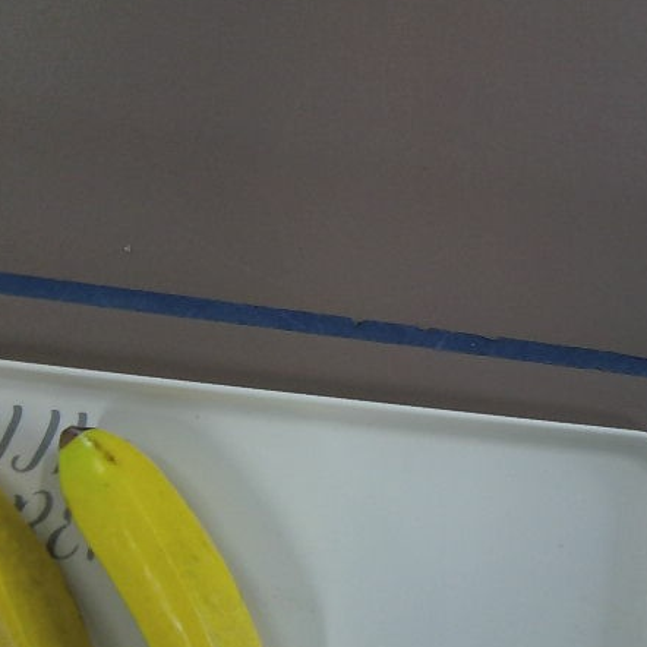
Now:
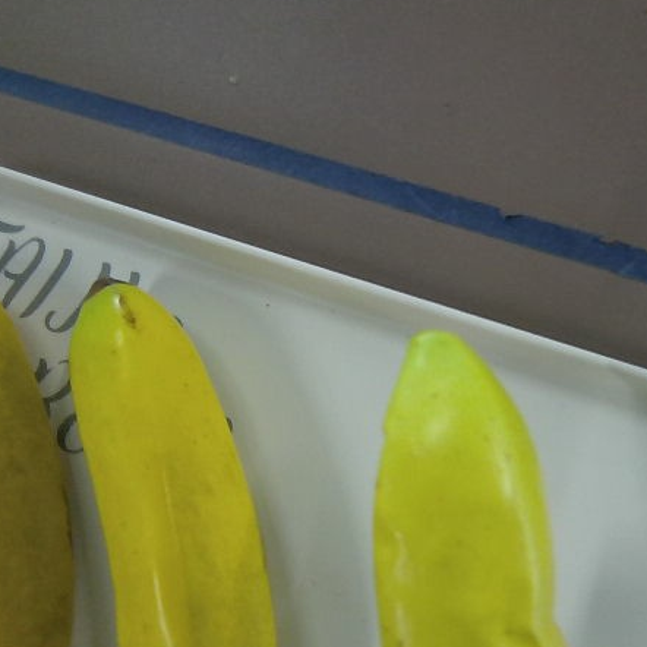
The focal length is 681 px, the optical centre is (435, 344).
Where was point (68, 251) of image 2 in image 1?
[17, 406]
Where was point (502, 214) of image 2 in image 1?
[354, 321]
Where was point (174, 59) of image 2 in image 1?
[70, 238]
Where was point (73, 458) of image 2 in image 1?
[66, 562]
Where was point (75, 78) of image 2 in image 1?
out of view
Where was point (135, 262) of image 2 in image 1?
[80, 405]
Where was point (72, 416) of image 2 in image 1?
[56, 531]
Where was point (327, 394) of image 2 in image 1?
[256, 470]
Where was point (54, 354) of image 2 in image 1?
[28, 489]
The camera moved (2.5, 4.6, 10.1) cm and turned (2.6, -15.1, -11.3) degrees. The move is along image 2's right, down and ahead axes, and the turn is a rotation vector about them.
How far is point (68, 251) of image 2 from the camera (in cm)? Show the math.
Match in image 1: (17, 406)
Lens distortion: small
Corrected for the turn = (17, 406) rotated by (-2.6, 15.1, 11.3) degrees = (226, 371)
Disparity in x = 226 − 68 = 158 px
Pixels from centre = 226 − 435 = -209 px
Depth = (focal length × move right − pixels from centre × move ahead) / disparity = (681 × 2.5 − (-209) × 10.1) / 158 = (1702.5 − (-2110.9)) / 158 = 3813.4 / 158 = 24.1 cm
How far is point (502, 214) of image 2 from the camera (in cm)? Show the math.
Match in image 1: (354, 321)
Lens distortion: small
Corrected for the turn = (354, 321) rotated by (-2.6, 15.1, 11.3) degrees = (536, 354)
Disparity in y = 354 − 214 = 140 px
Pixels from centre = 354 − 344 = 10 px
Depth = (focal length × move down − pixels from centre × move ahead) / disparity = (681 × 4.6 − 10 × 10.1) / 140 = (3132.6 − 101) / 140 = 3031.6 / 140 = 21.7 cm
